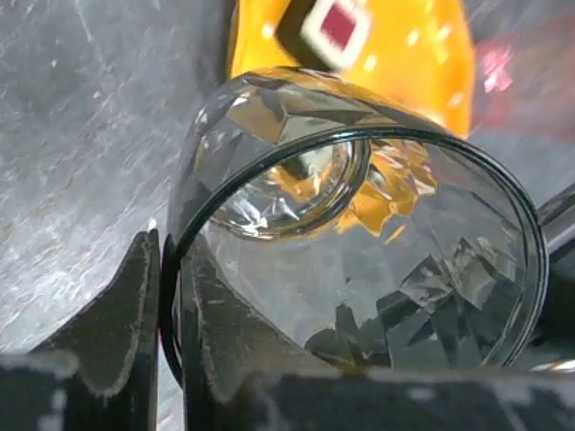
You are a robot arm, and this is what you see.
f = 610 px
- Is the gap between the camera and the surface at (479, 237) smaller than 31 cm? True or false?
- True
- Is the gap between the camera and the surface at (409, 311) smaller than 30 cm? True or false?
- True
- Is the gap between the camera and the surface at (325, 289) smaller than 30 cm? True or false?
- True
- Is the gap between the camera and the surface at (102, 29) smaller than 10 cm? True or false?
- False
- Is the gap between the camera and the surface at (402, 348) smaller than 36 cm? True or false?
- True
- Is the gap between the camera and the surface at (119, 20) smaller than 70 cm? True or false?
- True
